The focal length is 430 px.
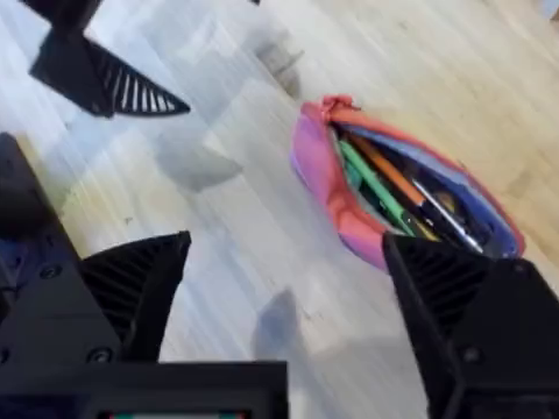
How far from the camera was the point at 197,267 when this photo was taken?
44.4cm

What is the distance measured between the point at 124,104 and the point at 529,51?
0.399 metres

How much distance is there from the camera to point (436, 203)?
0.373 metres

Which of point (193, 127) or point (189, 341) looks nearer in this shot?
point (189, 341)

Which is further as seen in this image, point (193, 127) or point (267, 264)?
point (193, 127)

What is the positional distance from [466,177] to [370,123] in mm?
84

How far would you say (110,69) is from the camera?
1.012 feet

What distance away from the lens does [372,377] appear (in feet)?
1.295

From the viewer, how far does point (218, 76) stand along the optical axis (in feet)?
1.596

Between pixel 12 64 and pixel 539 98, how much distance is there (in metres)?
0.614

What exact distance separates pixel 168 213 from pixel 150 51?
20.3cm

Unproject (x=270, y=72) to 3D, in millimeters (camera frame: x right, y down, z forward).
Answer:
(-10, -154, 477)

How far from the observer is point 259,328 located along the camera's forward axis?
42.0 cm

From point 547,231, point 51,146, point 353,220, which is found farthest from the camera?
point 51,146

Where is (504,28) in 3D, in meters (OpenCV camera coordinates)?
(0.237, -0.191, 0.443)

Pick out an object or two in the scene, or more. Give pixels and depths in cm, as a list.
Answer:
- thin orange pen [394,176]: 37.9 cm
- thin light green pen [372,184]: 37.8 cm

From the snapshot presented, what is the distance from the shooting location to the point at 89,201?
48.0 centimetres

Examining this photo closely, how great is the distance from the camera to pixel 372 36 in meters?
0.466
